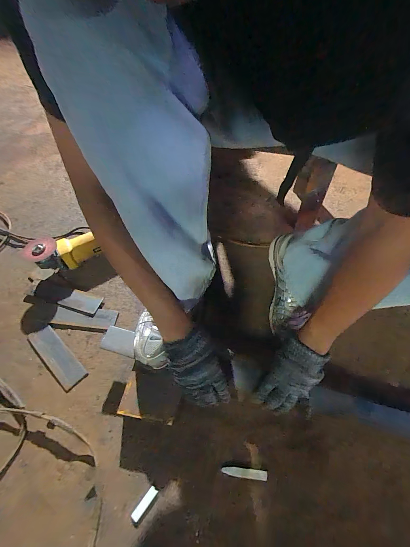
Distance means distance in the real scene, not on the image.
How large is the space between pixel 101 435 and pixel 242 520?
0.270 meters

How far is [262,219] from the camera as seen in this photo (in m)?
0.762

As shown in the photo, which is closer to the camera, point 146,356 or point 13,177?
point 146,356

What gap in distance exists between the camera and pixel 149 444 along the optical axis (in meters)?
0.440

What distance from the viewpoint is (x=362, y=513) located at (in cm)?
38.9

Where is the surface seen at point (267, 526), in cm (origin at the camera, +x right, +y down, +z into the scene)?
(9.7, 38.9, 37.5)

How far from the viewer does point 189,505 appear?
1.270 ft

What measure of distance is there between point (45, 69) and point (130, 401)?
0.457 metres

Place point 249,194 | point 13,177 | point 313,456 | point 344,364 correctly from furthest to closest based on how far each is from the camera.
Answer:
point 13,177, point 249,194, point 344,364, point 313,456

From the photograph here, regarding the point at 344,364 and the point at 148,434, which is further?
the point at 344,364

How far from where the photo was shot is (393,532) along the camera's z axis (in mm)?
376

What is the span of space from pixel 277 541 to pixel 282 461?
10.0 cm

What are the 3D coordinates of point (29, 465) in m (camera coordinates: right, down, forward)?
(-0.303, 0.331, 0.421)

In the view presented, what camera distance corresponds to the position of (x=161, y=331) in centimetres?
38.0

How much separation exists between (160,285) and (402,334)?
1.770 ft

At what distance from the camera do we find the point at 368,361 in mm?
501

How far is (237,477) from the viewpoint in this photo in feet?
1.342

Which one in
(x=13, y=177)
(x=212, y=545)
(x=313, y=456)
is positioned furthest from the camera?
(x=13, y=177)

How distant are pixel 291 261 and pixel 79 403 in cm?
48.7

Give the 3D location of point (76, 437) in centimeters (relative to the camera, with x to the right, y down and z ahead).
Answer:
(-23.1, 29.4, 43.6)

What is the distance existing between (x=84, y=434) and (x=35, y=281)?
38.5 centimetres

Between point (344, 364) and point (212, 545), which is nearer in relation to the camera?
point (212, 545)

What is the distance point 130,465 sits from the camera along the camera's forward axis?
0.419m
